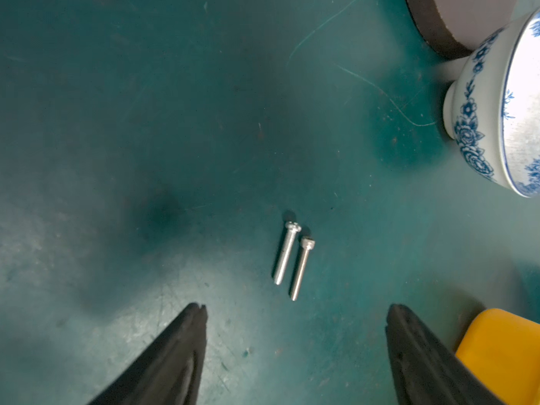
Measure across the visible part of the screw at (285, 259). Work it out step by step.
True size ≈ 3.3 cm
Endpoints: (280, 283), (294, 222)
Apparent size = sqrt((294 - 280)^2 + (283 - 222)^2) = 63 px
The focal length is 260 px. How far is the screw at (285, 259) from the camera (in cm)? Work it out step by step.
Depth = focal length * true size / apparent size = 260 * 3.3 / 63 = 13.6 cm
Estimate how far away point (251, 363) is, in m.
0.142
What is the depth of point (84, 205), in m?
0.102
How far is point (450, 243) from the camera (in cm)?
22.3
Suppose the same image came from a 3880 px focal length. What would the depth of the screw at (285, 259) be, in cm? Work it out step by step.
Depth = focal length * true size / apparent size = 3880 * 3.3 / 63 = 203.2 cm
